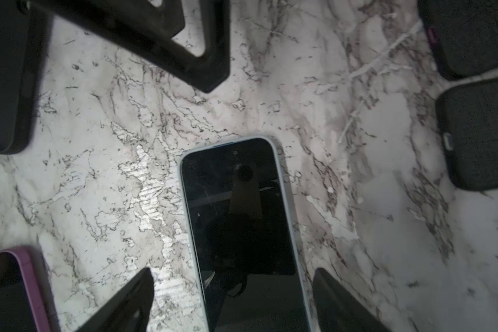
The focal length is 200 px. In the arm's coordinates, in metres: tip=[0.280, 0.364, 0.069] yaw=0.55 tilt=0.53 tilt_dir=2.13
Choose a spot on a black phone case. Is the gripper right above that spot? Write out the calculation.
Black phone case: at (463, 33)
Where the gripper would land: (232, 246)
Offset right in the image ≈ 0.170 m
Offset up in the image ≈ 0.145 m
Image right, in the arm's axes = (cos(yaw), sin(yaw)) = (cos(0.55), sin(0.55)) = (0.853, 0.523)
Image up, in the arm's axes = (-sin(yaw), cos(yaw)) = (-0.523, 0.853)
Move = offset right · image right + offset up · image up = 0.170 · (0.853, 0.523) + 0.145 · (-0.523, 0.853) = (0.069, 0.213) m
Goal = tip + move = (0.280, 0.364) + (0.069, 0.213) = (0.349, 0.577) m
Length of the move = √(0.069² + 0.213²) = 0.224 m
Lined up (within 0.02 m)? 0.224 ≥ 0.02, so no
